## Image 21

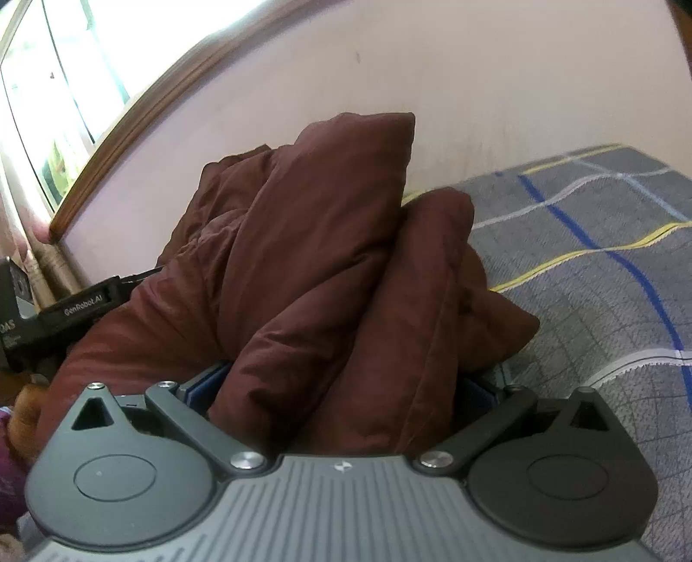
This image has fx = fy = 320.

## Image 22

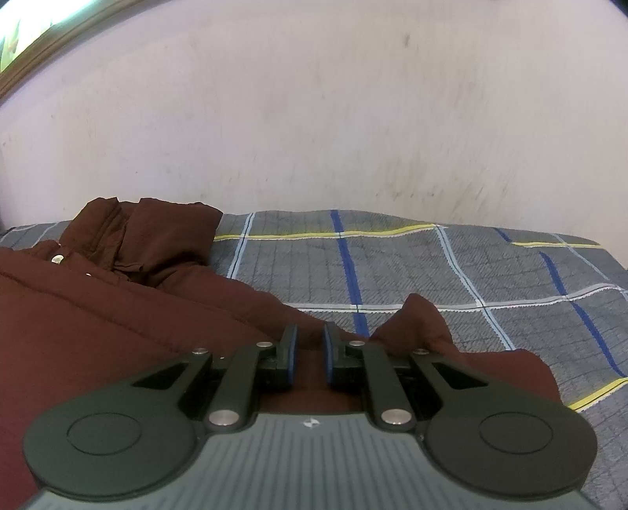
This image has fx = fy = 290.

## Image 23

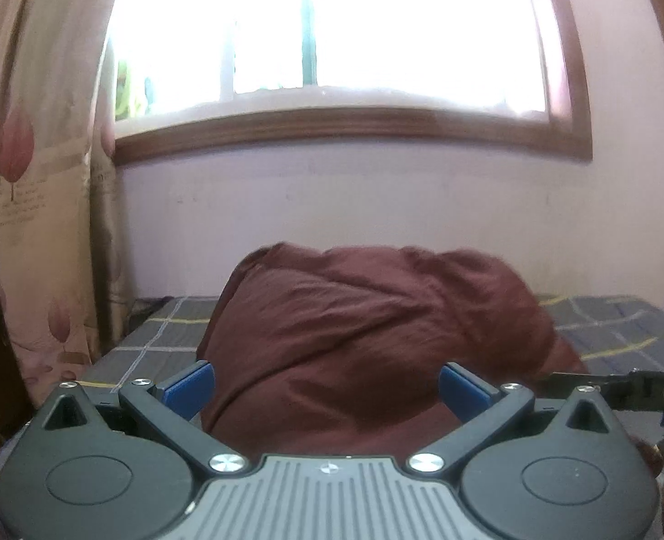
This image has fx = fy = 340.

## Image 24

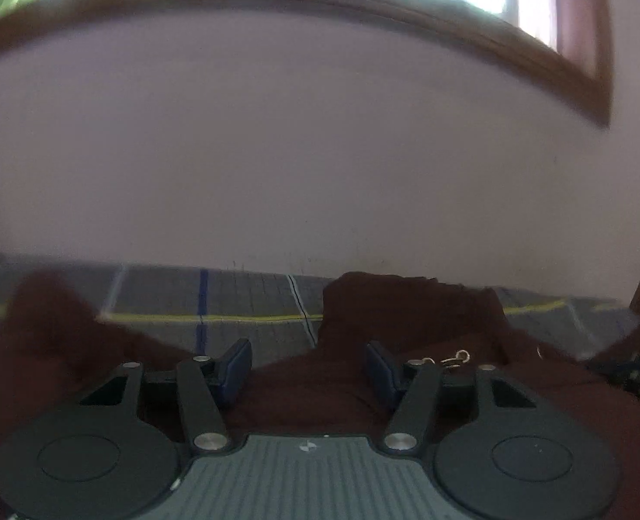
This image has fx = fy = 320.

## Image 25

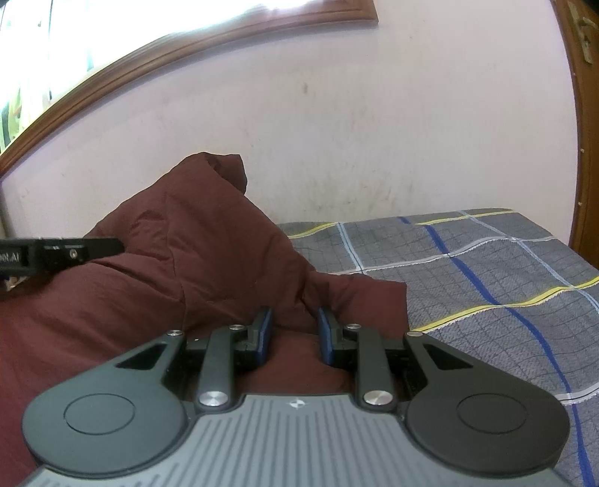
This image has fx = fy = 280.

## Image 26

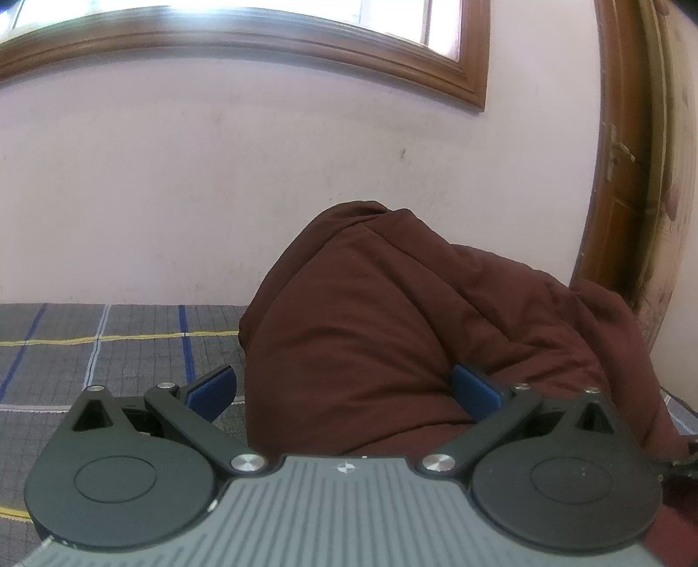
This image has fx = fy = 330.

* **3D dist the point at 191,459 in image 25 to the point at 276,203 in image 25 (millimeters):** 477
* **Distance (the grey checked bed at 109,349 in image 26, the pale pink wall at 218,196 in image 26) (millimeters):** 229
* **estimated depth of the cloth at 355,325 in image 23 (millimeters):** 247
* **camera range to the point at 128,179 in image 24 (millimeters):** 331
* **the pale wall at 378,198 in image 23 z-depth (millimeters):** 684
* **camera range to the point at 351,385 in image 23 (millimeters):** 228
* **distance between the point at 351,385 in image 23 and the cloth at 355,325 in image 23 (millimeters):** 44
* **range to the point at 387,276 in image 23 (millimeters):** 289
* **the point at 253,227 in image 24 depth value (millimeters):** 390
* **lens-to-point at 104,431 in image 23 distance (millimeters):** 59
